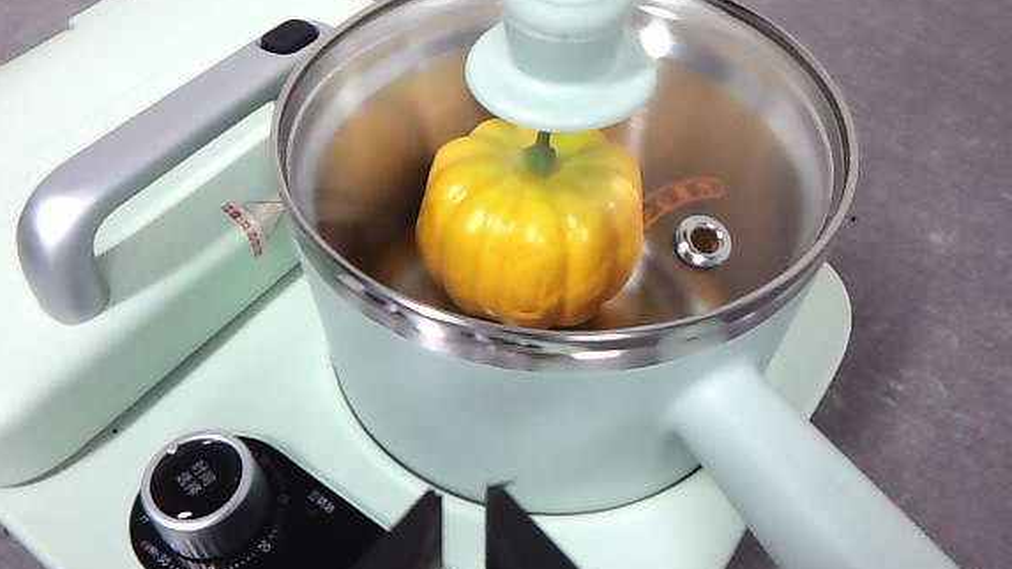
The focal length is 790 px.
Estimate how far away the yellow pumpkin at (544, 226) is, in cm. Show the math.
Physical size ≈ 7.6 cm
Endpoints: (420, 211), (641, 239)
Apparent size = sqrt((641 - 420)^2 + (239 - 211)^2) = 223 px
Depth = focal length * physical size / apparent size = 790 * 7.6 / 223 = 26.9 cm
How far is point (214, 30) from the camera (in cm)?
35.7
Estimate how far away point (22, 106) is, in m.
0.33
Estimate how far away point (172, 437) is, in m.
0.27
